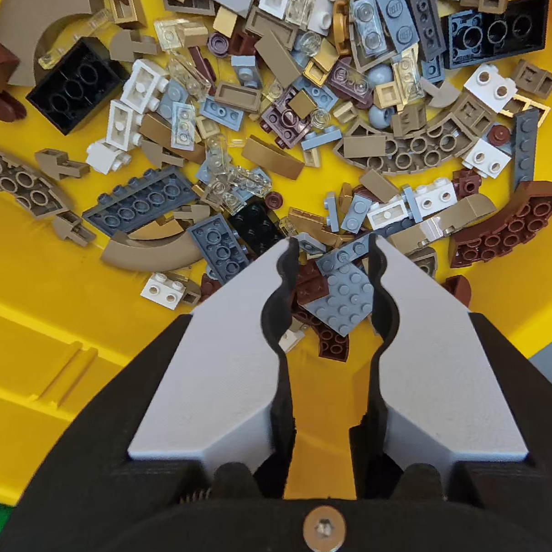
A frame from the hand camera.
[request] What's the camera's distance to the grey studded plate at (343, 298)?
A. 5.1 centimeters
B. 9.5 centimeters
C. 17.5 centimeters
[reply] C.
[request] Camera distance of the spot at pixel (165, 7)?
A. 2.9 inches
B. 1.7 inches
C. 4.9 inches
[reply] C.
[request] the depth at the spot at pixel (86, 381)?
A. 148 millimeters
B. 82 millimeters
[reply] A.
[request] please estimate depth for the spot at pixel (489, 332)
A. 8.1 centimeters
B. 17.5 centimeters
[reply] A.
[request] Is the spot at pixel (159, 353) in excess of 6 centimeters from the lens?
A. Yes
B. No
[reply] A.
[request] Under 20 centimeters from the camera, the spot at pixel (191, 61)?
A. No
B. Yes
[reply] B.
